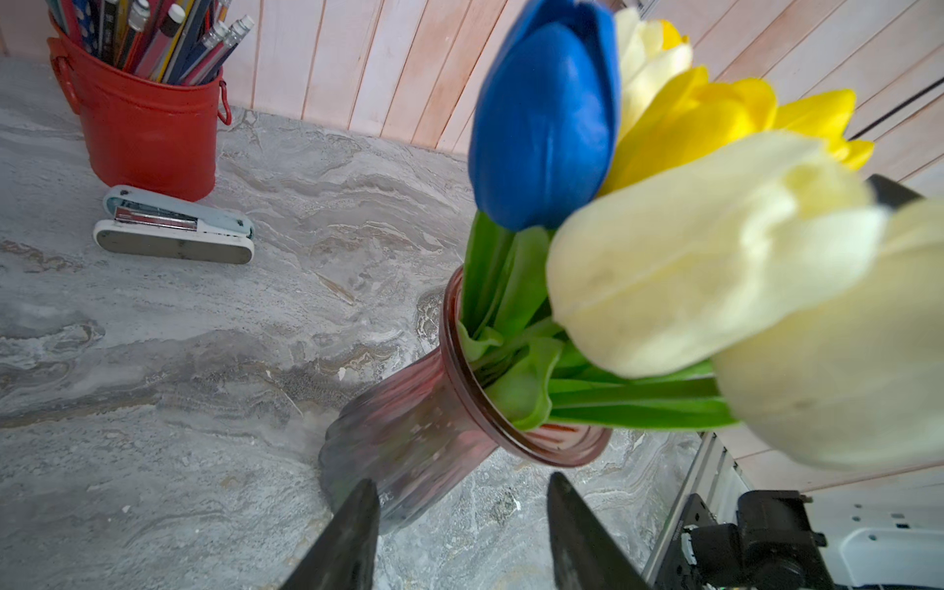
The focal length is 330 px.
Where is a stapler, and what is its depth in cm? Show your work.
Location: (155, 224)
Opposite edges: (172, 257), (177, 199)
Apparent size = √((177 − 172)² + (257 − 199)²) = 58 px
Physical size ≈ 5.0 cm
Distance from the camera = focal length × physical size ÷ apparent size = 330 × 5.0 ÷ 58 = 28.4 cm
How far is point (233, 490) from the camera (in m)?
0.235
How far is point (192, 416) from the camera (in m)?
0.244
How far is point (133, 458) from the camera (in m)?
0.217
